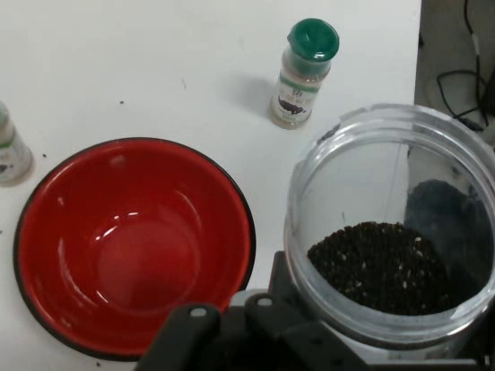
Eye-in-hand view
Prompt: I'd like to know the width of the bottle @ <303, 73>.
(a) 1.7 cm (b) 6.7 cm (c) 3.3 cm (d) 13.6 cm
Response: c

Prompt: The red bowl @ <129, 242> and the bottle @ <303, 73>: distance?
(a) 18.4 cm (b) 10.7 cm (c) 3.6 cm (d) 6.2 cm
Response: a

